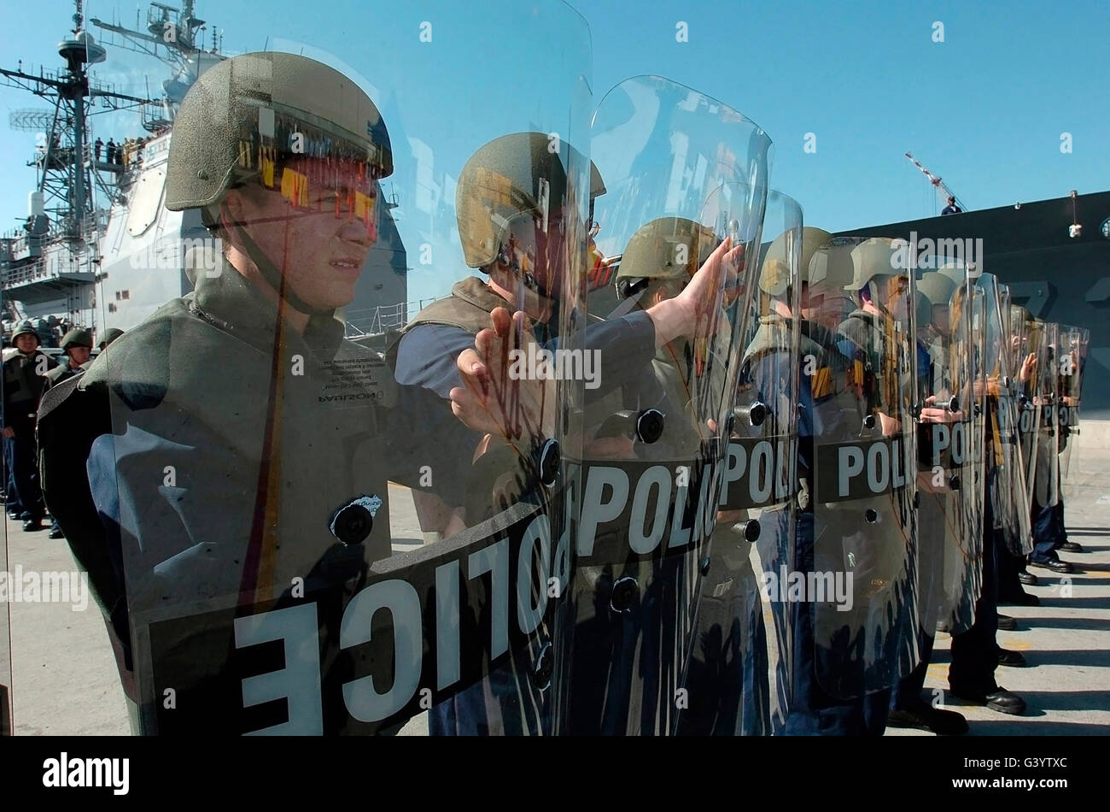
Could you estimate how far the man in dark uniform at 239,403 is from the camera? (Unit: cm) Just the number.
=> 113.7
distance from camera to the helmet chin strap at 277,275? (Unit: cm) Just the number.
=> 116.3
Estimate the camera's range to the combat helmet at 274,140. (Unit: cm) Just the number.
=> 112.9
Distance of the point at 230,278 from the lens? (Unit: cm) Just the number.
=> 115.3
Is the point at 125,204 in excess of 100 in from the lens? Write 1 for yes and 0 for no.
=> 0
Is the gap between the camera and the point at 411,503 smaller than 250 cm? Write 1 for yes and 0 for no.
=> 1
